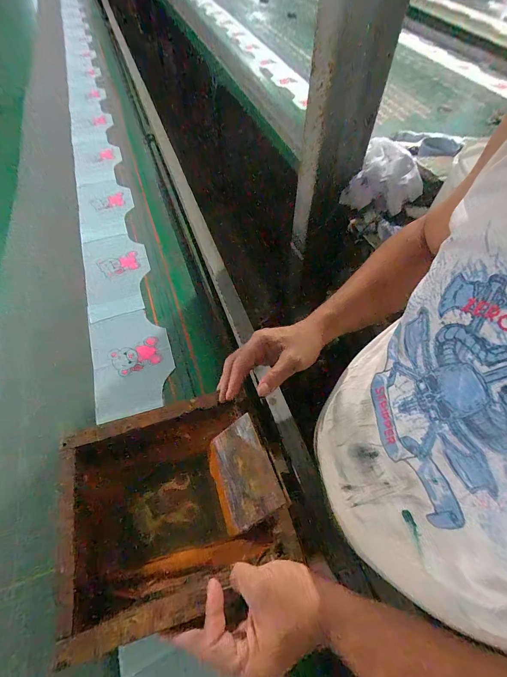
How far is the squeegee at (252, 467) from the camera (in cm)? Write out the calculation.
Endpoints: (220, 432), (259, 522)
True size ~ 12.6 cm
Size in the image = sqrt((259 - 220)**2 + (522 - 432)**2) = 98 px
Focal length ~ 300 px
Depth = focal length * true size / size in the image = 300 * 12.6 / 98 = 38.6 cm
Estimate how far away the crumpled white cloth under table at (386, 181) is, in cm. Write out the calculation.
Endpoints: (390, 139), (352, 210)
True size ~ 20.9 cm
Size in the image = sqrt((390 - 352)**2 + (210 - 139)**2) = 81 px
Depth = focal length * true size / size in the image = 300 * 20.9 / 81 = 77.4 cm
